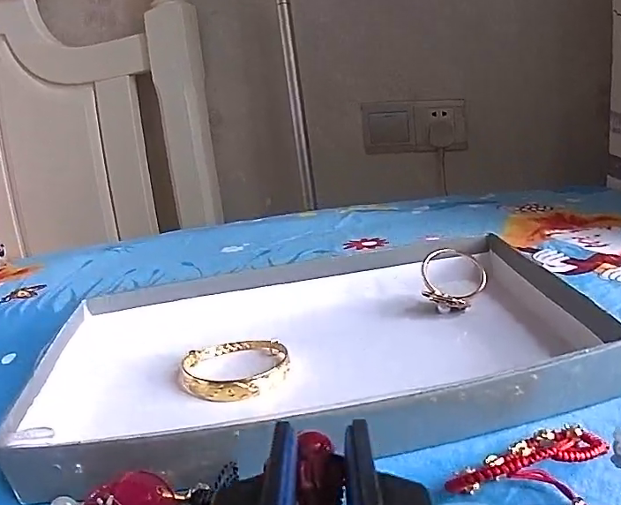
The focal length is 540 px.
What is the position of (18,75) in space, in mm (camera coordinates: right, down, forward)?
(-568, -358, 920)

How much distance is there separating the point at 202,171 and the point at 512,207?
542 mm

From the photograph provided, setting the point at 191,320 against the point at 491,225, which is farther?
the point at 491,225

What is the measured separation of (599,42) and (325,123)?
0.52 m

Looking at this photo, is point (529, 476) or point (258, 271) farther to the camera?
point (258, 271)

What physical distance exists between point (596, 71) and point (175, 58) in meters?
0.72

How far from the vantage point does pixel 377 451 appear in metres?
0.21

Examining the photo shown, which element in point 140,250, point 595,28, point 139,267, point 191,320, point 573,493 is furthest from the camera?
point 595,28

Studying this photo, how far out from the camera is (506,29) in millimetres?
835

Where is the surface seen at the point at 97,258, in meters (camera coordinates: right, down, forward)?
(-0.220, 0.003, 0.533)

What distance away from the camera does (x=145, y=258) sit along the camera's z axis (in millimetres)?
528

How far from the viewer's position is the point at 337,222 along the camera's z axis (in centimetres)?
57.2

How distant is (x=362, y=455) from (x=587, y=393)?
0.568 ft

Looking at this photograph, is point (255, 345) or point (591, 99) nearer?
point (255, 345)

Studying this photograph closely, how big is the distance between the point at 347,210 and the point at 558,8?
580 millimetres

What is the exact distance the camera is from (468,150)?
0.91 meters

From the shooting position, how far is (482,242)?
0.38 meters

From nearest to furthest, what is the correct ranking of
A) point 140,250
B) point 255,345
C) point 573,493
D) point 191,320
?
point 573,493 → point 255,345 → point 191,320 → point 140,250

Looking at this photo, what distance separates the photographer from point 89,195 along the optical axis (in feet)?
3.20

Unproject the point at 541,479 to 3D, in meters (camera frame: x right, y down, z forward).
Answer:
(0.089, 0.085, 0.182)

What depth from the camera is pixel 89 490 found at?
0.664 feet

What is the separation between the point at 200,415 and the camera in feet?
0.85

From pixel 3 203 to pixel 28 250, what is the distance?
0.11m
